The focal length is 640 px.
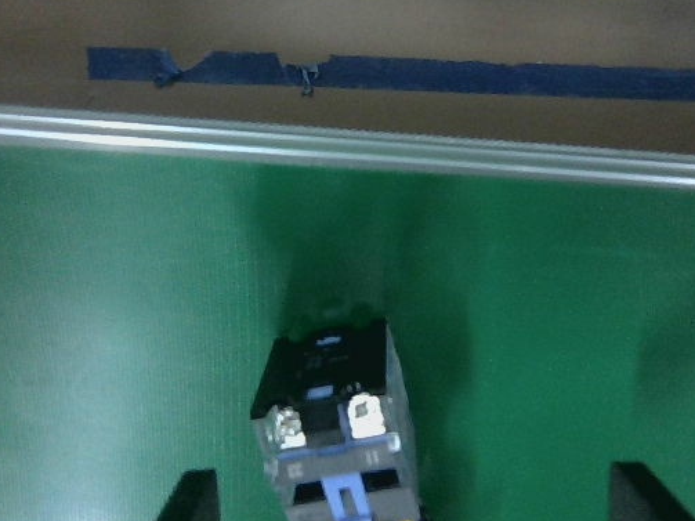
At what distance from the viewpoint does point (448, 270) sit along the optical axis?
151 millimetres

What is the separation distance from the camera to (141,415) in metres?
0.171

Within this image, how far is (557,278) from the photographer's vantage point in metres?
0.151

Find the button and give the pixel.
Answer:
(336, 451)

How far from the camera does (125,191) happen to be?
0.476 ft

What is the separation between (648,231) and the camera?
14.5 cm

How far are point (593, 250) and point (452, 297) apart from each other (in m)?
0.034

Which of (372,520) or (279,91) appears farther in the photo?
(279,91)

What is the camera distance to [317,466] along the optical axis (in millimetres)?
142

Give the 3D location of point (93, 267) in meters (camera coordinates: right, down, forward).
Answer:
(-0.060, 0.002, 0.153)

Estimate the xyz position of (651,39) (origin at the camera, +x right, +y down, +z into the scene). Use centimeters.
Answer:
(9.3, -6.8, 19.3)

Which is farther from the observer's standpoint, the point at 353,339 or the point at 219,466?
the point at 219,466

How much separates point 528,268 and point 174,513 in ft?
0.303

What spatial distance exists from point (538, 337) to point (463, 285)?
0.024m

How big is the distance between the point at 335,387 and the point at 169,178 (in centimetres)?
5.9

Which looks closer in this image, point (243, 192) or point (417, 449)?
point (243, 192)

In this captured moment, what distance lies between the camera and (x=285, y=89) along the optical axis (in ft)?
0.667

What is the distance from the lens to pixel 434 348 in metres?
0.160
